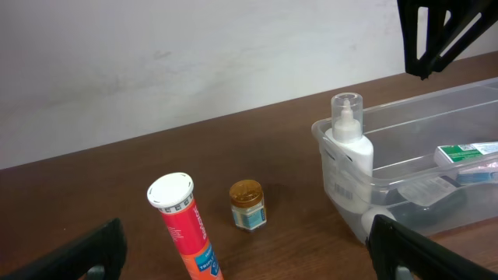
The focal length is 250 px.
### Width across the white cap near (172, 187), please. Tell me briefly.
1.3 inches wide.

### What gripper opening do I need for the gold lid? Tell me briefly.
About 1.5 inches.

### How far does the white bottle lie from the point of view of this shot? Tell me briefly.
Depth: 10.3 inches.

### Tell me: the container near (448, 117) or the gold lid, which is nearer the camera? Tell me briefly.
The gold lid sits closer.

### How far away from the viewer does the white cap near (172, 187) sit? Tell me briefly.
Maybe 7.2 inches.

